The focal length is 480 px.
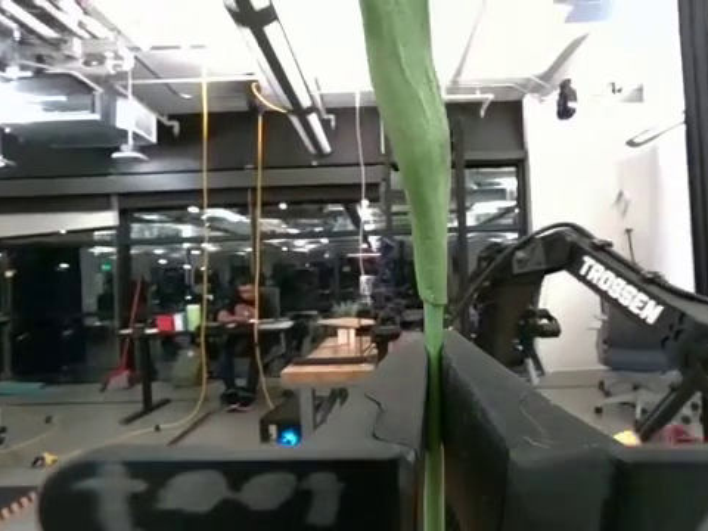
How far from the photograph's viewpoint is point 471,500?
74 millimetres

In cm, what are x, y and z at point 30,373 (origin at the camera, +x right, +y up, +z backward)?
(-304.3, -102.6, -470.7)

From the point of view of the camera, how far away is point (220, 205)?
463.1 cm

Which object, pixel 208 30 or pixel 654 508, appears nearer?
pixel 654 508

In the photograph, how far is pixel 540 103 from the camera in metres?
4.544

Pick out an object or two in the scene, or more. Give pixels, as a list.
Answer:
- green stem (418, 221)

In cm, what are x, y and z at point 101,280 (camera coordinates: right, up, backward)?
(-239.2, -14.9, -471.3)

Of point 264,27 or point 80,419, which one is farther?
point 80,419

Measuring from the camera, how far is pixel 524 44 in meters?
3.907

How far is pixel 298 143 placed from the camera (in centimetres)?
459.4

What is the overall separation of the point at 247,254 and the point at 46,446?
2.100m

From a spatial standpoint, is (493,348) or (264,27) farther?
(264,27)

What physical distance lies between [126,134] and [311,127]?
1778 mm

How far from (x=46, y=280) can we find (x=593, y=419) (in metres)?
4.970

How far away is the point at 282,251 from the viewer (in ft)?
14.900

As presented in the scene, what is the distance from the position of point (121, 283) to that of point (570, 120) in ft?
14.888

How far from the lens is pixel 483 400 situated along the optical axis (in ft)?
0.228

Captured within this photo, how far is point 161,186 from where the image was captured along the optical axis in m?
4.642
